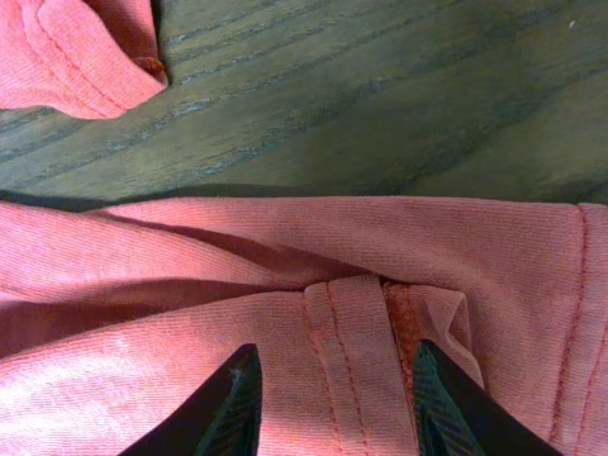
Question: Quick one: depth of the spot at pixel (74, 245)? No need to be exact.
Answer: 12 cm.

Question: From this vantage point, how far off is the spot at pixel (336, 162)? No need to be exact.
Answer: 11 cm.

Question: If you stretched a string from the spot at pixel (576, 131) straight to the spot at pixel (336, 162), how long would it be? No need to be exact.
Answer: 6 cm.

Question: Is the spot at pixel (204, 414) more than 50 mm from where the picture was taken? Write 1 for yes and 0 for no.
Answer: 1

